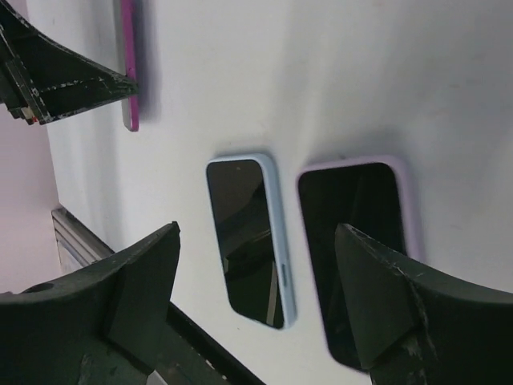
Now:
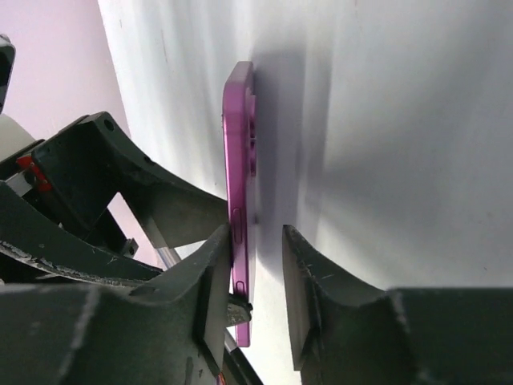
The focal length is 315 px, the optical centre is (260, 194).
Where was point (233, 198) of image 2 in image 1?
moved
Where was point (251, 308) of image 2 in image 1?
moved
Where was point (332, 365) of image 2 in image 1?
on the gripper
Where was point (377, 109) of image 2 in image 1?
[227, 39]
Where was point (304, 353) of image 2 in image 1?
on the gripper
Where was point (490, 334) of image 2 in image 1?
on the gripper
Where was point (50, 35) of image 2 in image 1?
out of view
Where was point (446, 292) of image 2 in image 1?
on the gripper
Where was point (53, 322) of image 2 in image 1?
on the gripper
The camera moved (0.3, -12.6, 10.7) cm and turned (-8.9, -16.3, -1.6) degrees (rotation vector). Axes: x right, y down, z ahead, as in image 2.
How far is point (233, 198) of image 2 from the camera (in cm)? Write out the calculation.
Match in image 1: it moved, so can't triangulate
Estimated depth ≈ 12.6 cm
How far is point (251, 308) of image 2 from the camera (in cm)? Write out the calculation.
Match in image 1: it moved, so can't triangulate
Estimated depth ≈ 15.6 cm
